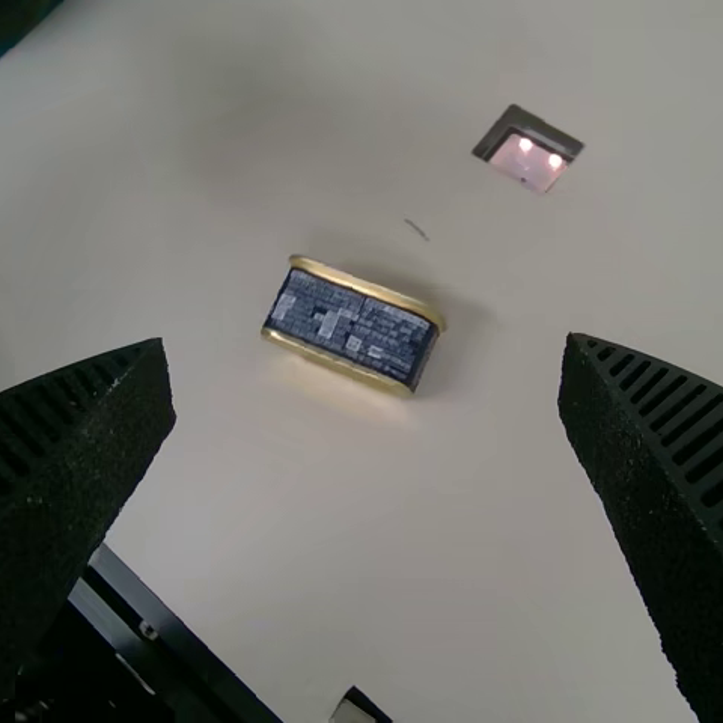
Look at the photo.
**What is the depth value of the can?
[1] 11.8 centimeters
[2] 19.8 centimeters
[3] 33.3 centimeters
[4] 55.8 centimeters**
3

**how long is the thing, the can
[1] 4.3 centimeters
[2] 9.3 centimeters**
2

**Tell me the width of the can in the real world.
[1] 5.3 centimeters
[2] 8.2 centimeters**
1

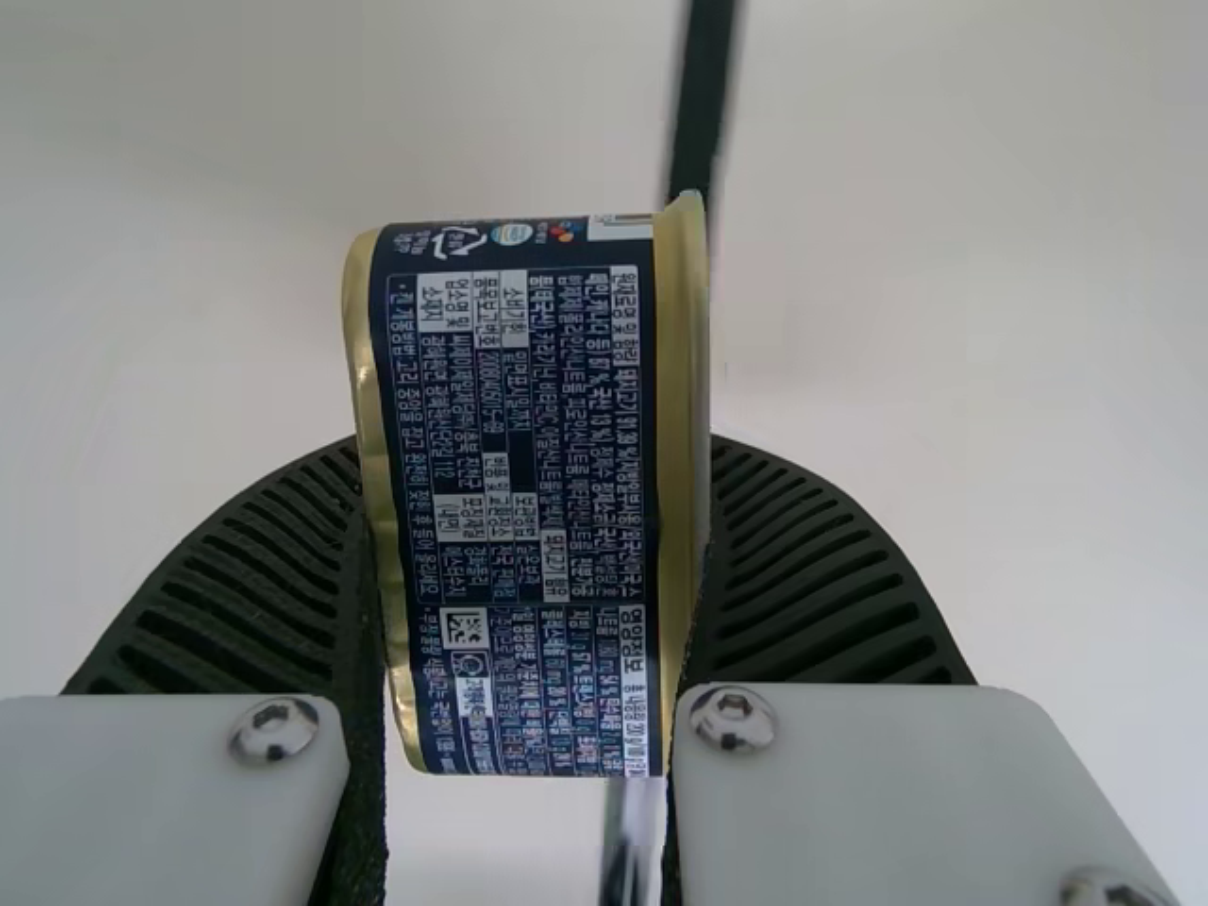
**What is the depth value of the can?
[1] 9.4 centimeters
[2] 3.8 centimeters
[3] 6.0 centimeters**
1

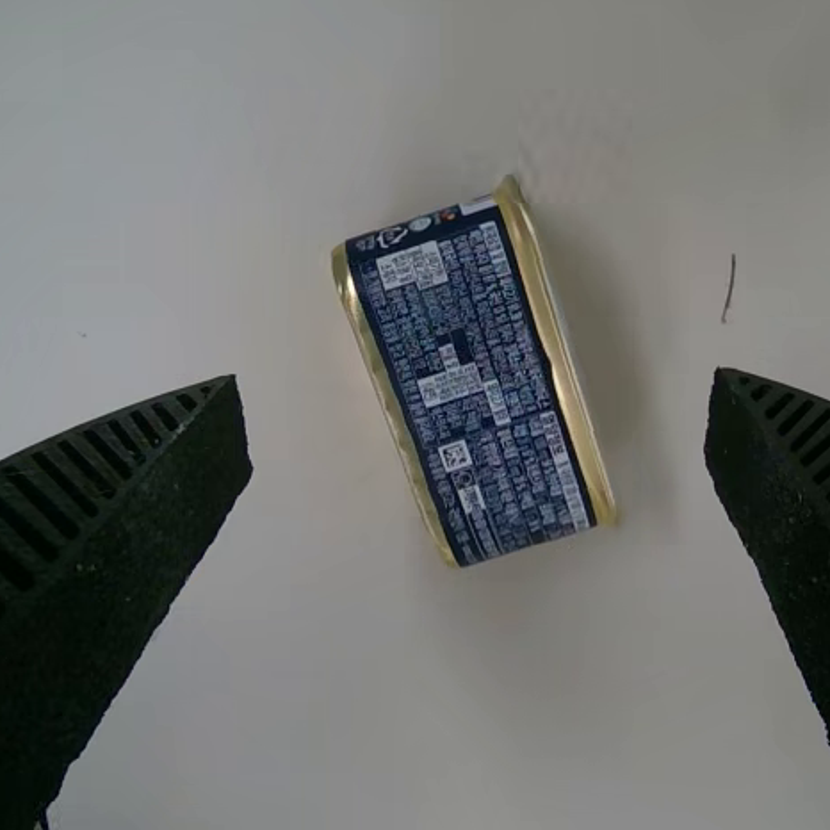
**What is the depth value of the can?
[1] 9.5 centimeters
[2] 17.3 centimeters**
2

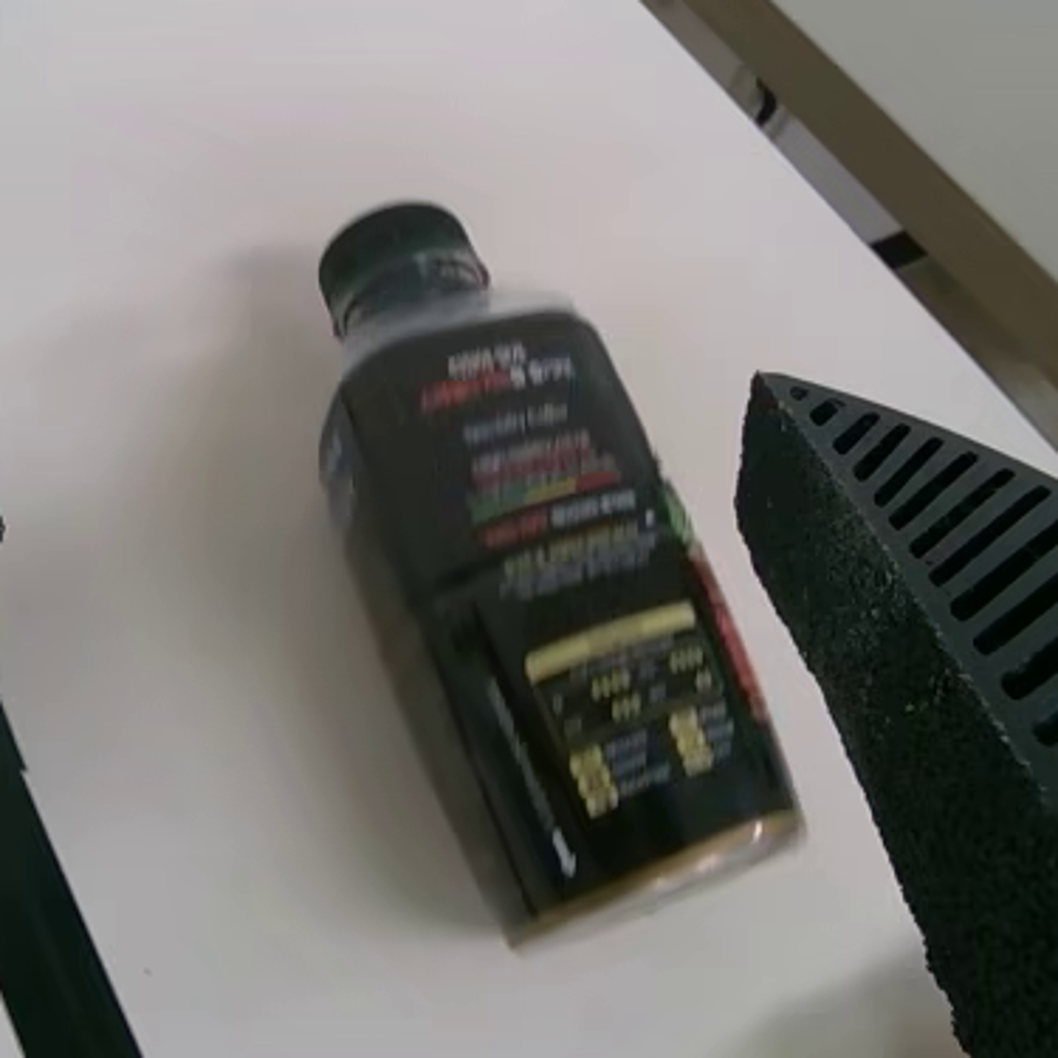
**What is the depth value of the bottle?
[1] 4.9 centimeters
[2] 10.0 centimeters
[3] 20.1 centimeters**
3

